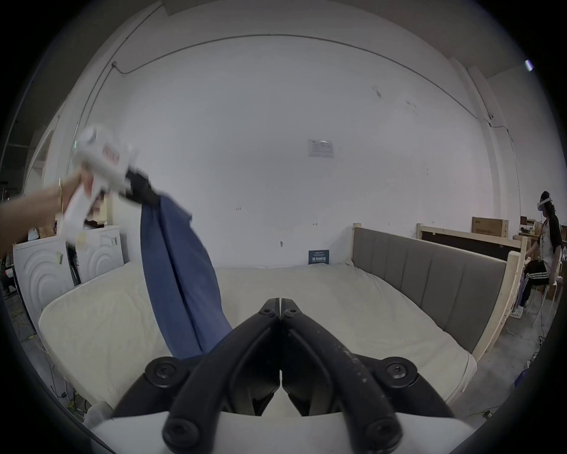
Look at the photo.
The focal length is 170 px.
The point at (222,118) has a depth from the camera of 119.3 cm.
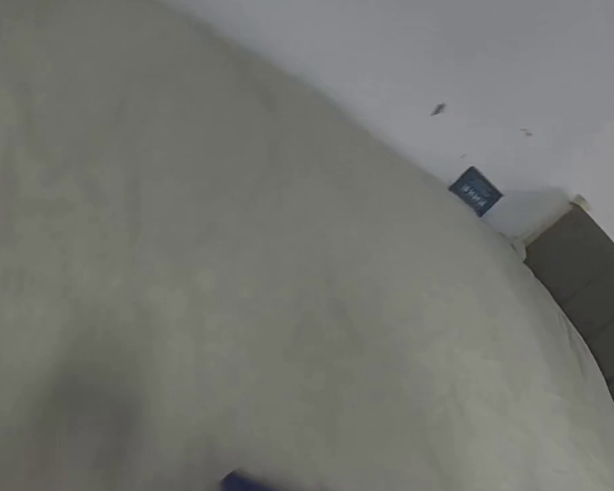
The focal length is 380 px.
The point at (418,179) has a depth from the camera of 95.8 cm.
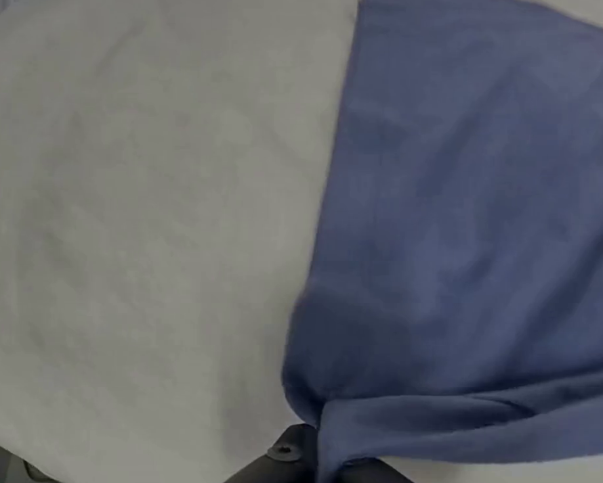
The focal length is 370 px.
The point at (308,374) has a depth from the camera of 12.4 cm.
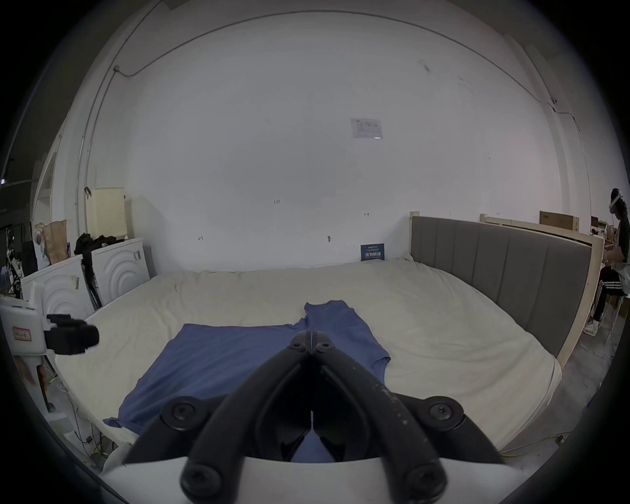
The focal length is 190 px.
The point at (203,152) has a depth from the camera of 112.1 cm.
